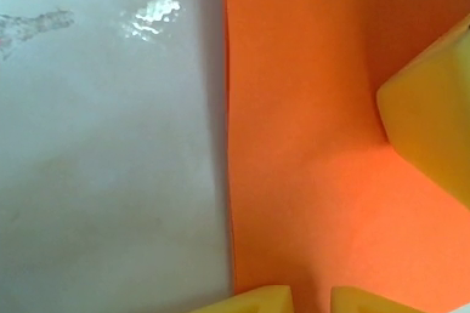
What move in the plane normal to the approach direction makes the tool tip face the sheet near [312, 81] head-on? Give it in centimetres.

Right: 0.1 centimeters; up: 4.1 centimeters.

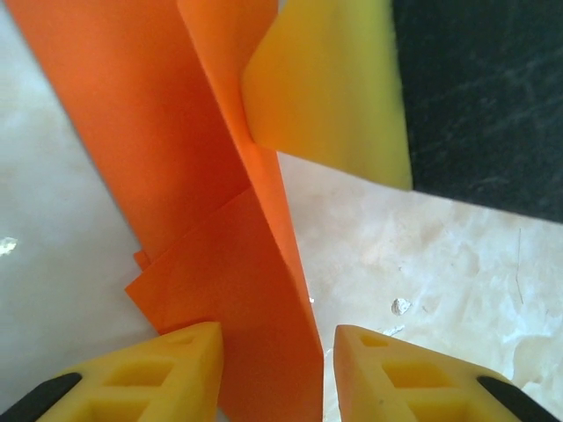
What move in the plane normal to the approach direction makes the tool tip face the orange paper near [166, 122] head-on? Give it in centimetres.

Left: 2.7 centimeters; up: 5.5 centimeters.

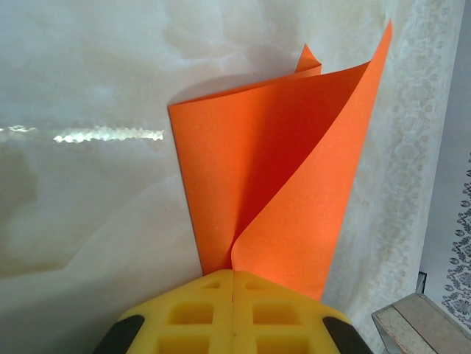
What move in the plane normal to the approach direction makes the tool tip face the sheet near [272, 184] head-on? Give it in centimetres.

Right: 1.2 centimeters; up: 3.0 centimeters.

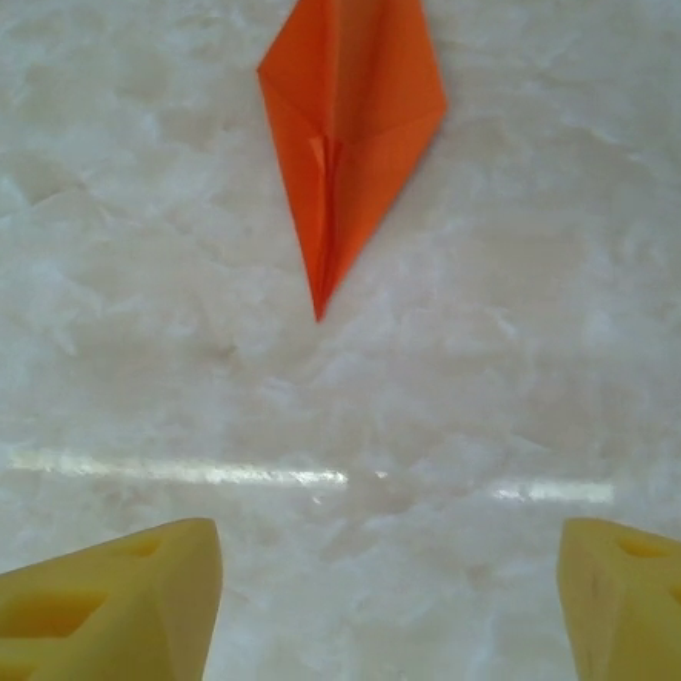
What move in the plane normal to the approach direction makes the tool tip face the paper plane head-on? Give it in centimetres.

Left: 1.9 centimeters; up: 3.2 centimeters.

